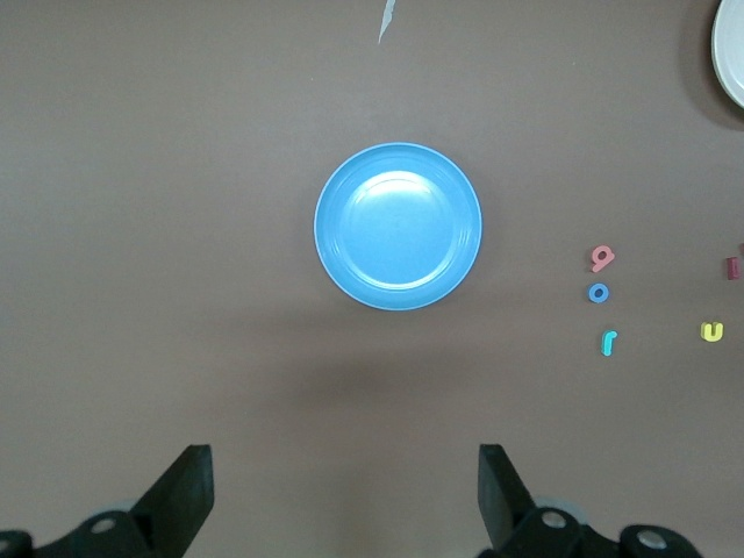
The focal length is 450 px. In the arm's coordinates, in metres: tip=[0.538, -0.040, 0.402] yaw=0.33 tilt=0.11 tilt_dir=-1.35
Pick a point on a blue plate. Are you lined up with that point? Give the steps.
Blue plate: pixel (399, 226)
Where the gripper would land: (371, 270)
Gap right in the image ≈ 0.036 m
Gap up in the image ≈ 0.054 m
Image right, in the arm's axes = (cos(yaw), sin(yaw)) = (cos(0.33), sin(0.33)) = (0.946, 0.324)
Image up, in the arm's axes = (-sin(yaw), cos(yaw)) = (-0.324, 0.946)
Move = gap right · image right + gap up · image up = 0.036 · (0.946, 0.324) + 0.054 · (-0.324, 0.946) = (0.017, 0.063) m
New position = tip + move = (0.538, -0.040) + (0.017, 0.063) = (0.555, 0.023) m
Length of the move = √(0.017² + 0.063²) = 0.065 m
Lined up (within 0.02 m)? 0.065 ≥ 0.02, so no
